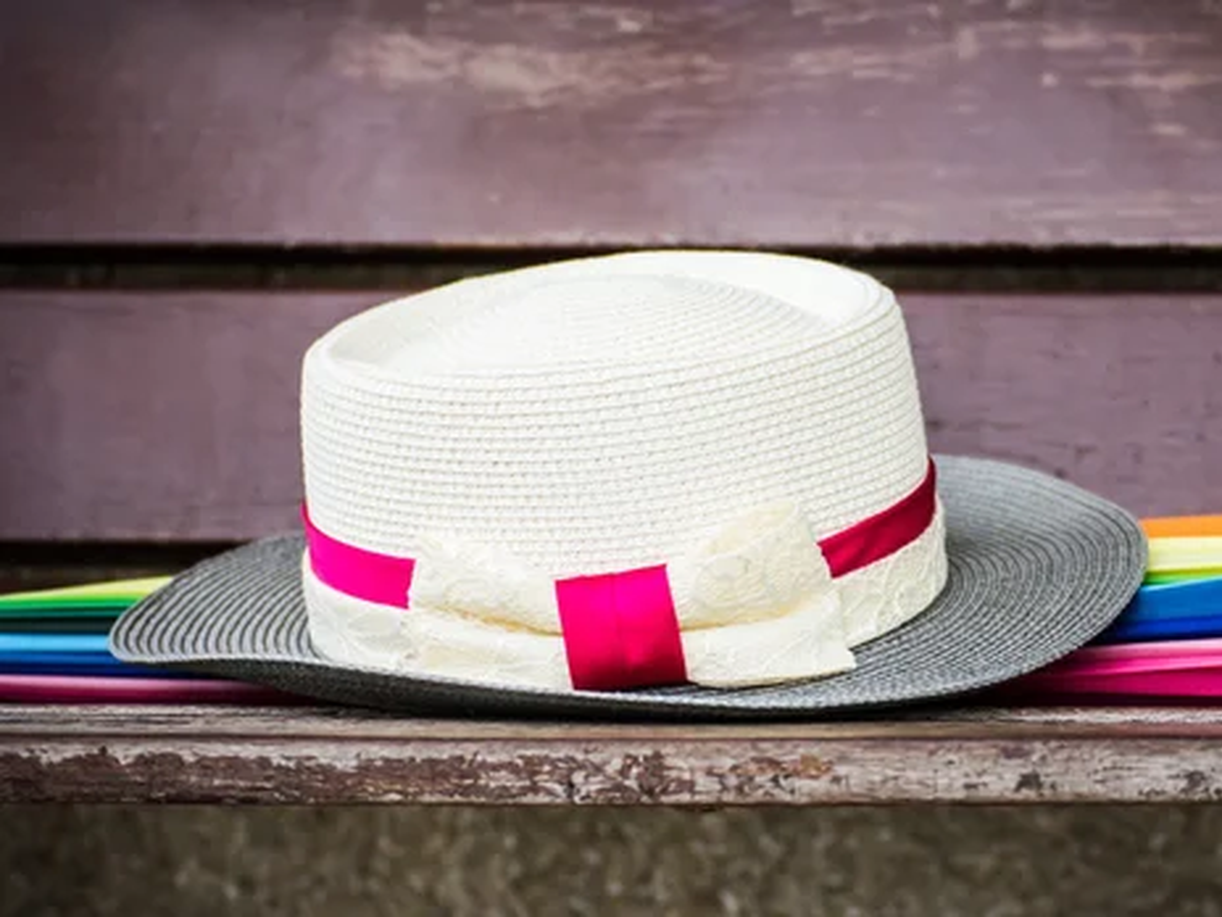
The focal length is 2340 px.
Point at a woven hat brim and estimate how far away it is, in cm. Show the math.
Position in the image: (941, 654)
Edges: (119, 654), (1139, 583)
Apparent size = sqrt((1139 - 119)^2 + (654 - 583)^2) = 1022 px
Physical size: about 34.4 cm
Distance from the camera = focal length * physical size / apparent size = 2340 * 34.4 / 1022 = 78.8 cm
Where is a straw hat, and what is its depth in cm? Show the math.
Position in the image: (641, 507)
Edges: (119, 625), (1115, 507)
Apparent size = sqrt((1115 - 119)^2 + (625 - 507)^2) = 1003 px
Physical size: about 31.5 cm
Distance from the camera = focal length * physical size / apparent size = 2340 * 31.5 / 1003 = 73.5 cm
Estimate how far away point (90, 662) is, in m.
0.808
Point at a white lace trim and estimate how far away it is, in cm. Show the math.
Position in the image: (715, 591)
Edges: (309, 628), (941, 586)
Apparent size = sqrt((941 - 309)^2 + (628 - 586)^2) = 633 px
Physical size: about 19.7 cm
Distance from the camera = focal length * physical size / apparent size = 2340 * 19.7 / 633 = 72.8 cm
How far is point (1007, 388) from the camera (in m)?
0.975
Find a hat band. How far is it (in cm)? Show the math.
Position in the image: (620, 599)
Edges: (325, 583), (925, 530)
Apparent size = sqrt((925 - 325)^2 + (583 - 530)^2) = 602 px
Physical size: about 18.7 cm
Distance from the camera = focal length * physical size / apparent size = 2340 * 18.7 / 602 = 72.7 cm
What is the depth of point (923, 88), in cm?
95.9
